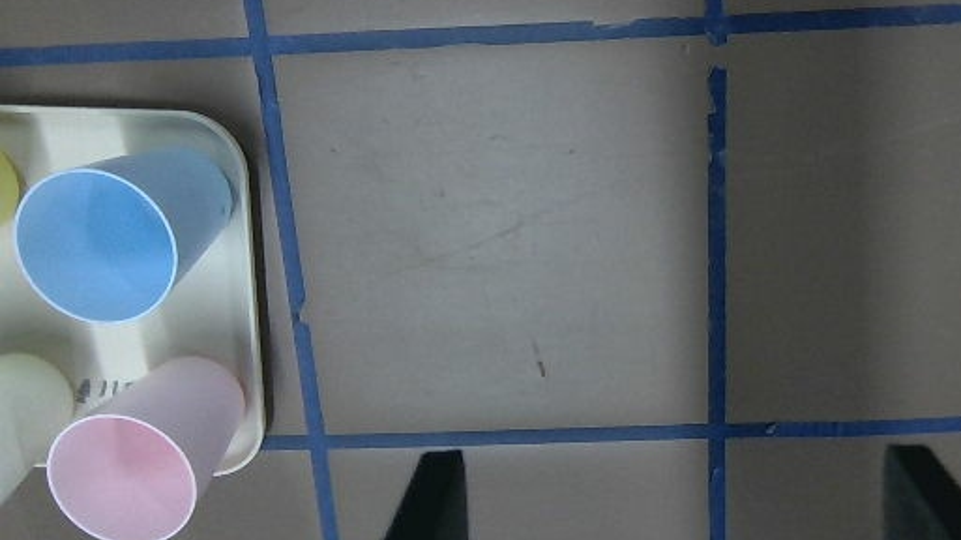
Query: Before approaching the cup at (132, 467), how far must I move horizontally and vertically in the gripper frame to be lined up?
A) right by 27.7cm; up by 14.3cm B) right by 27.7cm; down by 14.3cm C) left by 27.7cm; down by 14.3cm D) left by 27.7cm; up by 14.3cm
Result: C
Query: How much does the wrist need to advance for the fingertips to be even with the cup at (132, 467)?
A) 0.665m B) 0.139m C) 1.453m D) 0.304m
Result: D
